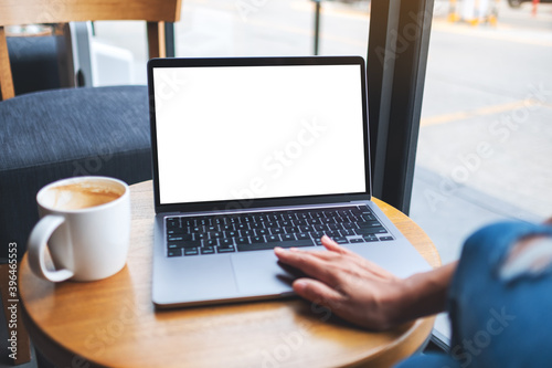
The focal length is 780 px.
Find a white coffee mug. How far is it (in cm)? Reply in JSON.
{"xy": [81, 229], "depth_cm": 85.1}
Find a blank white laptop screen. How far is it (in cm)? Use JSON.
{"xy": [257, 132], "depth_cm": 104.1}
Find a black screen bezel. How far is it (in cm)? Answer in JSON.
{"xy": [261, 200], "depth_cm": 103.7}
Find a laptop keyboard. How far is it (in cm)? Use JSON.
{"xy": [272, 230], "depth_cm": 97.9}
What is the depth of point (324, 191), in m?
1.056
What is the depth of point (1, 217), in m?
1.274
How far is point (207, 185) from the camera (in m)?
1.023
